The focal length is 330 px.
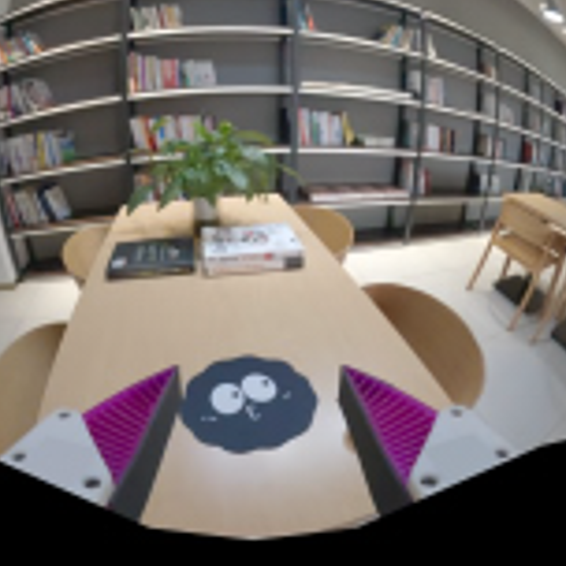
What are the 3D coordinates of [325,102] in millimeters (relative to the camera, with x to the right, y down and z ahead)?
(364, -1396, 2260)

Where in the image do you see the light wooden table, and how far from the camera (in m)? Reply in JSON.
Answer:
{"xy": [210, 314], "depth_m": 0.699}

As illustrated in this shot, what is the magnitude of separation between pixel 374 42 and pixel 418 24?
0.826m

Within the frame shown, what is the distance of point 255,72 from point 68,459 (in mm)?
2496

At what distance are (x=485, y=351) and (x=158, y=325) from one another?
6.074 feet

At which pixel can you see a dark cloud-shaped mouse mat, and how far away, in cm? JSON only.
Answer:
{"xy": [251, 404], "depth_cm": 50.3}

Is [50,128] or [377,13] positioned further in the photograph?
[377,13]

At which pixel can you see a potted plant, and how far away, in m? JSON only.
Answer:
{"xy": [214, 173], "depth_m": 0.866}

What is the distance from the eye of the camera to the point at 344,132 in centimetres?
230.5

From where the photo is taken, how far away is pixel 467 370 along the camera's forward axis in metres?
0.639

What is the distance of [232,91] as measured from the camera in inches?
71.47

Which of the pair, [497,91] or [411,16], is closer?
[411,16]

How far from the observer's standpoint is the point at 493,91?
2506 mm

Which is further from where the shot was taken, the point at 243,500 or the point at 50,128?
the point at 50,128

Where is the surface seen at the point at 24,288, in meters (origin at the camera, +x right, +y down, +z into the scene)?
(-2.020, 0.113, 1.969)

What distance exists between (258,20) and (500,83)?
2521 mm

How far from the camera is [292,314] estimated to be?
71.6cm

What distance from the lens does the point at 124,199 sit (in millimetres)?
2270

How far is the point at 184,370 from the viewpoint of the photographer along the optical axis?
0.554 m

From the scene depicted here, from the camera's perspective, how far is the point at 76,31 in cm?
140.7
